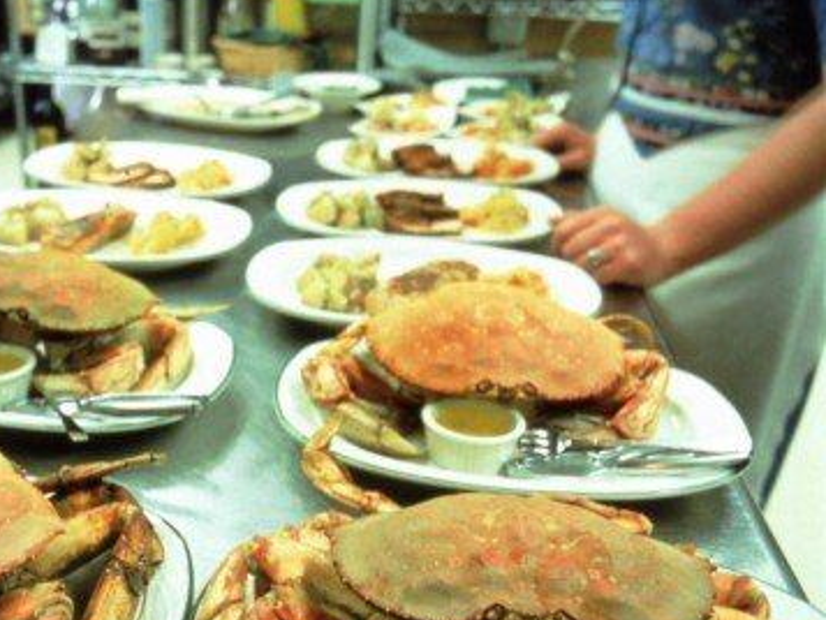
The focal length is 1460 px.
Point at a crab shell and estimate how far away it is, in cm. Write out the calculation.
Location: (521, 567)
Opposite edges: (332, 540), (711, 591)
Apparent span = √((711 − 332)² + (591 − 540)²) = 382 px
Real span ≈ 18.1 cm
Distance from the camera = focal length × real span / apparent span = 1460 × 18.1 / 382 = 69.2 cm
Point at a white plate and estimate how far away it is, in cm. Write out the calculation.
Location: (674, 426)
Opposite edges: (285, 426), (748, 449)
Apparent span = √((748 − 285)² + (449 − 426)²) = 464 px
Real span ≈ 28.4 cm
Distance from the camera = focal length × real span / apparent span = 1460 × 28.4 / 464 = 89.4 cm
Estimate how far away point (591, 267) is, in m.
1.147
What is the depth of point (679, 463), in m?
0.837
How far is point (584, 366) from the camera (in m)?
0.880
